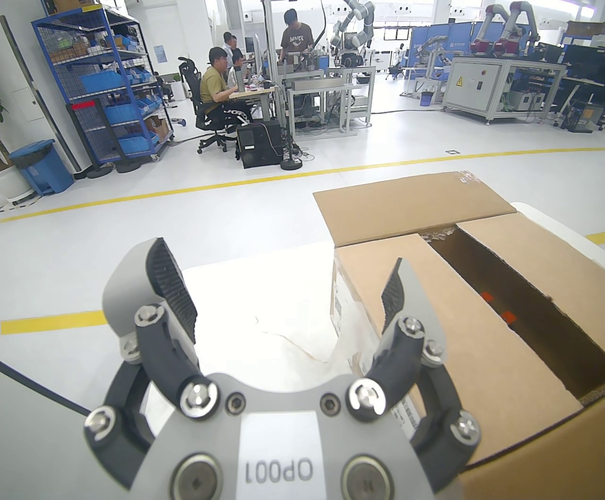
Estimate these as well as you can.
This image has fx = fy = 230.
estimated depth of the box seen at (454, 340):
0.194 m
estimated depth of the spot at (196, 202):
2.090 m
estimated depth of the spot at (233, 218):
1.829 m
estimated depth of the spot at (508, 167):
2.148 m
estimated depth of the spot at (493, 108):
3.149 m
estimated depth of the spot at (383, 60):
5.700 m
